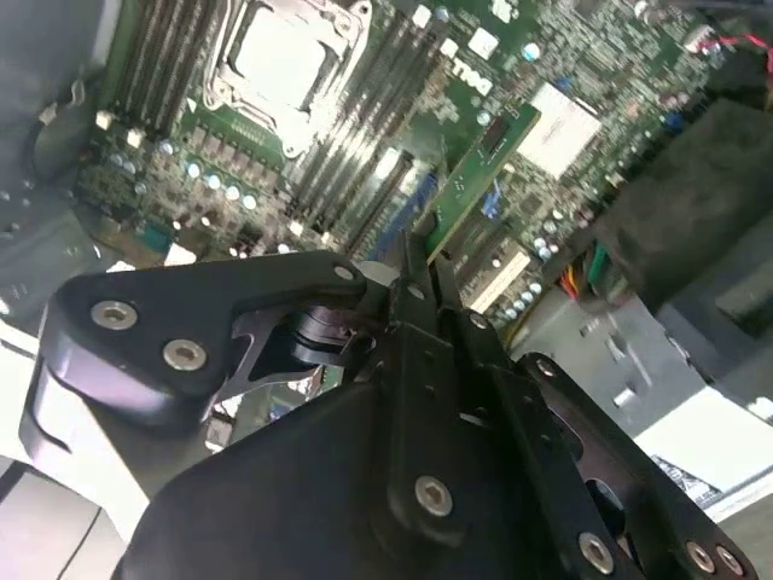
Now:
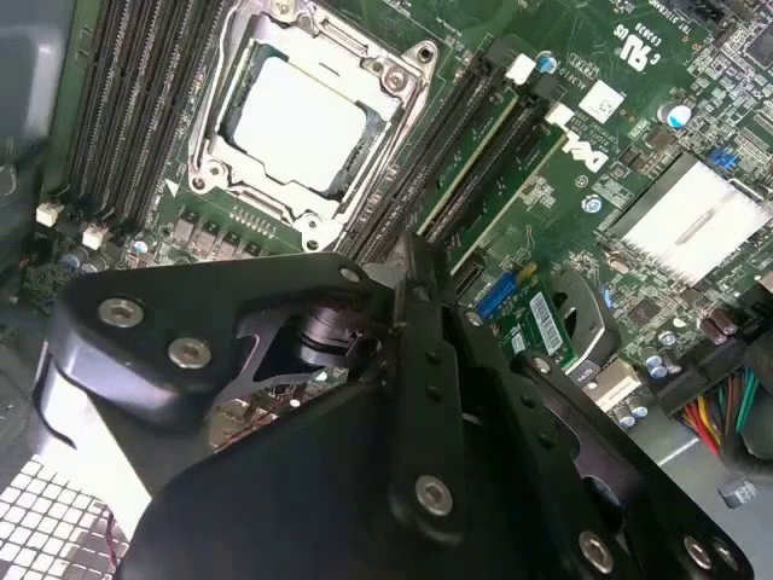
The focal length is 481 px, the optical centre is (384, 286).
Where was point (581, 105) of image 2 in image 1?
[469, 45]
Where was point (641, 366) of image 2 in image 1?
[534, 251]
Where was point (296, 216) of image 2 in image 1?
[278, 125]
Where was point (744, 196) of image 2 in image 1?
[586, 112]
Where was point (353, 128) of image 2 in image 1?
[317, 60]
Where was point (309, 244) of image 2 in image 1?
[288, 150]
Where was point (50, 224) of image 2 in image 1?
[105, 127]
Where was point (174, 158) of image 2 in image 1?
[193, 83]
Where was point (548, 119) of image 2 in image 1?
[443, 51]
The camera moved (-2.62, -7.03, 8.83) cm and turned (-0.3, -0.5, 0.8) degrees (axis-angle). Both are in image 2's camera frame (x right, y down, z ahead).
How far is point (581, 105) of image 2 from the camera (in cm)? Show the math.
In image 1: (469, 45)
Lens distortion: small
With the camera's turn undone = (469, 45) rotated by (0.3, 0.5, -0.8) degrees = (470, 40)
Parallax in x = 470 − 581 = -111 px
Pixels from centre = 470 − 384 = 86 px
Depth = (focal length × move right − pixels from centre × move ahead) ÷ parallax = (481 × (-2.62) − 86 × 8.83) ÷ (-111) = (-1260.22 − 759.38) ÷ (-111) = -2019.6 ÷ (-111) = 18.2 cm
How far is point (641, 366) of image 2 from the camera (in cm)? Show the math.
In image 1: (534, 251)
Lens distortion: small
With the camera's turn undone = (534, 251) rotated by (0.3, 0.5, -0.8) degrees = (538, 246)
Parallax in y = 246 − 366 = -120 px
Pixels from centre = 246 − 286 = -40 px
Depth = (focal length × move down − pixels from centre × move ahead) ÷ parallax = (481 × (-7.03) − (-40) × 8.83) ÷ (-120) = (-3381.43 − (-353.2)) ÷ (-120) = -3028.23 ÷ (-120) = 25.2 cm
